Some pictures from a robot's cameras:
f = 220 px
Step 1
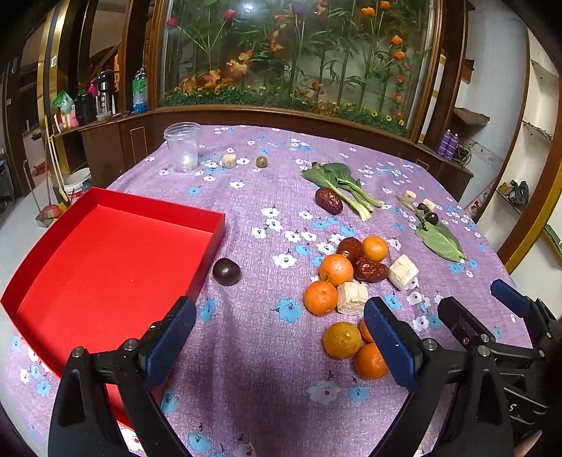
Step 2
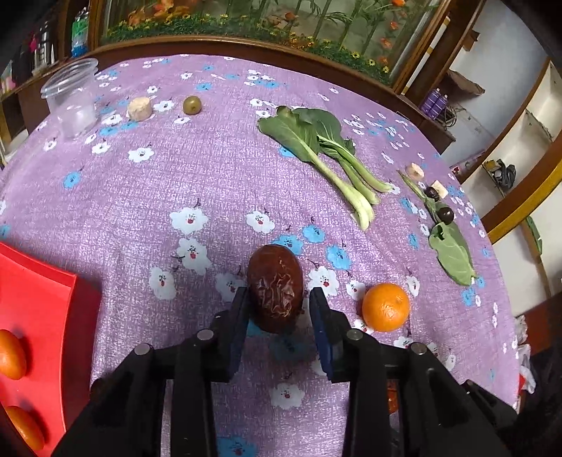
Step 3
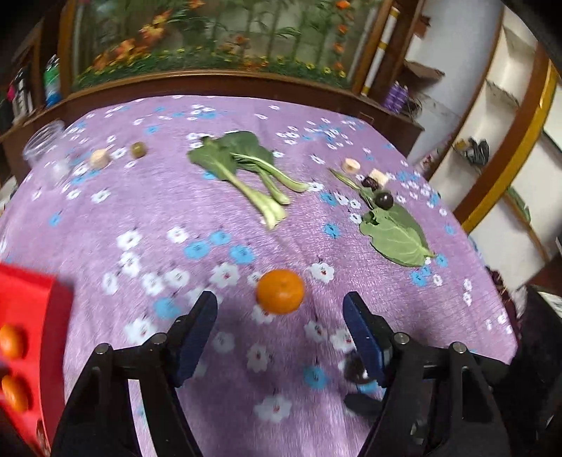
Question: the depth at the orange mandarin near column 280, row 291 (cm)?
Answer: 15.2 cm

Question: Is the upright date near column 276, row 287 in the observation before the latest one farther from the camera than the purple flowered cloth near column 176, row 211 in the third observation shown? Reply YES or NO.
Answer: NO

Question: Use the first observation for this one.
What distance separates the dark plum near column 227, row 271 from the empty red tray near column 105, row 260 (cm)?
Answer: 15.6 cm

